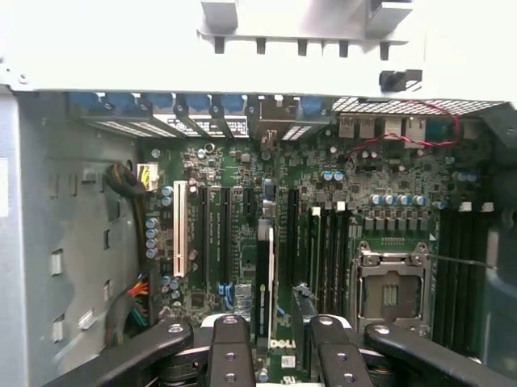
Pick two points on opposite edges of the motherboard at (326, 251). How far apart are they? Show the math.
Physical size ≈ 27.1 cm
Endpoints: (160, 265), (448, 242)
Size in the image = sqrt((448 - 160)^2 + (265 - 242)^2) = 289 px
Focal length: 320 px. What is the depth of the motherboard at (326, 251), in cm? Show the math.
Distance = focal length * physical size / size in the image = 320 * 27.1 / 289 = 30.0 cm
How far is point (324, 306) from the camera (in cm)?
29.7
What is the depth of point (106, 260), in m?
0.234
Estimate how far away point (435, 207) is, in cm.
29.5
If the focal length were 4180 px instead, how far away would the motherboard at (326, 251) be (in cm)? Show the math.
Distance = focal length * physical size / size in the image = 4180 * 27.1 / 289 = 392.0 cm
